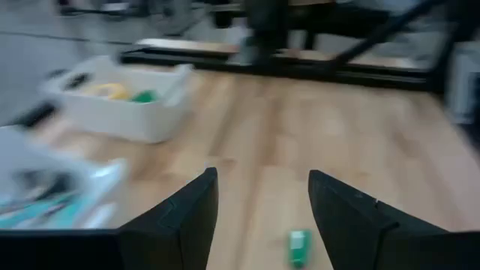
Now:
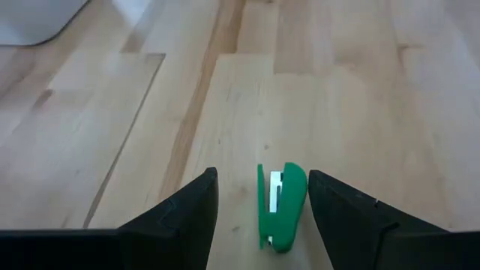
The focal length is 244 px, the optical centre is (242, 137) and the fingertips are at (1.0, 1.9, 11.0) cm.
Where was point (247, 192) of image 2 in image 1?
[279, 243]
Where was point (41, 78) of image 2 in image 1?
[160, 166]
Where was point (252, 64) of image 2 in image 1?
[283, 173]
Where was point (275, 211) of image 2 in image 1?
[298, 248]
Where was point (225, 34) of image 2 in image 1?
[267, 152]
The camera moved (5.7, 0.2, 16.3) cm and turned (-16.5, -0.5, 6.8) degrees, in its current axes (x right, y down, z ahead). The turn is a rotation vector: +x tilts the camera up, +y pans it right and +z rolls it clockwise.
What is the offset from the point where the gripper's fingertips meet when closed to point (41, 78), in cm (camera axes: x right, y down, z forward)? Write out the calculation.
In image 1: (160, 166)
Lens distortion: small
Corrected for the turn = (160, 166) rotated by (16.5, 0.5, -6.8) degrees = (162, 105)
Shift in x = 162 - 41 = 121 px
Pixels from centre = 162 - 242 = -80 px
Depth = (focal length × move right - pixels from centre × move ahead) / shift = (244 × 5.7 - (-80) × 16.3) / 121 = (1390.8 - (-1304)) / 121 = 2694.8 / 121 = 22.3 cm
Right of the camera ≈ -18.6 cm
Down from the camera ≈ -5.5 cm
Offset = (right, down, depth) - fingertips = (-18.6, -5.5, 22.3) - (1.0, 1.9, 11.0) = (-19.6, -7.4, 11.3) cm
Between the fingers? no
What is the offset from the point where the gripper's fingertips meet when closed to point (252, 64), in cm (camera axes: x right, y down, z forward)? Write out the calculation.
In image 1: (283, 173)
Lens distortion: small
Corrected for the turn = (283, 173) rotated by (16.5, 0.5, -6.8) degrees = (285, 97)
Shift in x = 285 - 252 = 33 px
Pixels from centre = 285 - 242 = 43 px
Depth = (focal length × move right - pixels from centre × move ahead) / shift = (244 × 5.7 - 43 × 16.3) / 33 = (1390.8 - 700.9) / 33 = 689.9 / 33 = 20.9 cm
Right of the camera = (x - centre x) × depth / focal length = (252 - 242) × 20.9 / 244 = 0.9 cm
Down from the camera = (y - centre y) × depth / focal length = (64 - 137) × 20.9 / 244 = -6.3 cm
Offset = (right, down, depth) - fingertips = (0.9, -6.3, 20.9) - (1.0, 1.9, 11.0) = (-0.1, -8.2, 9.9) cm
Between the fingers? no
